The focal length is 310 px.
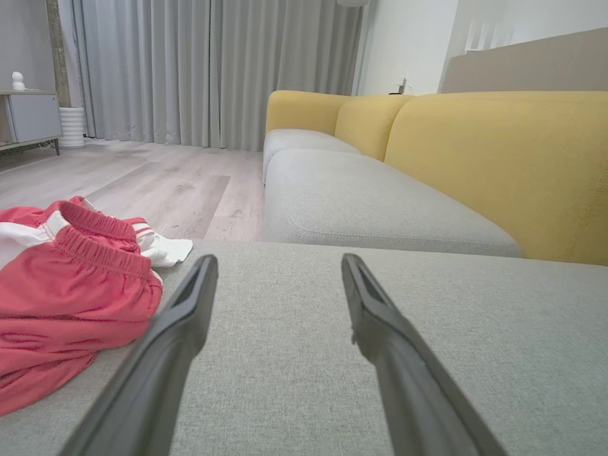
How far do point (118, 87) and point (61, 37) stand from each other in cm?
76.7

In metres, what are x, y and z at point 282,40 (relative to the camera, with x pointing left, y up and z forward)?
(0.236, 2.001, 3.336)

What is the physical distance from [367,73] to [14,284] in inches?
133.08

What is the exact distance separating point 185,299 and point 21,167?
277.8 cm

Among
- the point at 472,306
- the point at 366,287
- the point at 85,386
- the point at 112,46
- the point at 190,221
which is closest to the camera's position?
the point at 366,287

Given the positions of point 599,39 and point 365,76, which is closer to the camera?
point 599,39

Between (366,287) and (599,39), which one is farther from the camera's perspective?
(599,39)

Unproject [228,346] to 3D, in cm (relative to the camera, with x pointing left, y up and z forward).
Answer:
(6.3, -10.0, 25.1)

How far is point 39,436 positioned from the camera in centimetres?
16.6

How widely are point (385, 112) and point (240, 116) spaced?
7.392 ft

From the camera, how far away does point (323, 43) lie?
11.172 ft

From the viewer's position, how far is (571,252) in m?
0.69

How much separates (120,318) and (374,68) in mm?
3162

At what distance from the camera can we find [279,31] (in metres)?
3.30

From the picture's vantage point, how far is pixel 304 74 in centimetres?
349.1

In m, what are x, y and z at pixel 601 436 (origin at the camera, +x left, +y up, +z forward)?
(-0.215, -0.150, 0.218)

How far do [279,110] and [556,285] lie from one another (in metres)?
2.67

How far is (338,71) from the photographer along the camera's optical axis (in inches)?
138.94

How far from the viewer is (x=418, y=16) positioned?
2.12m

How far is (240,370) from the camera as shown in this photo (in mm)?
231

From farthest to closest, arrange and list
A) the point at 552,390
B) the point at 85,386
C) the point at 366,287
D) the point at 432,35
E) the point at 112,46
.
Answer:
the point at 112,46, the point at 432,35, the point at 552,390, the point at 85,386, the point at 366,287

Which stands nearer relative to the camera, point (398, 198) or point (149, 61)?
point (398, 198)

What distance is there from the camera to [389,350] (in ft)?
0.24
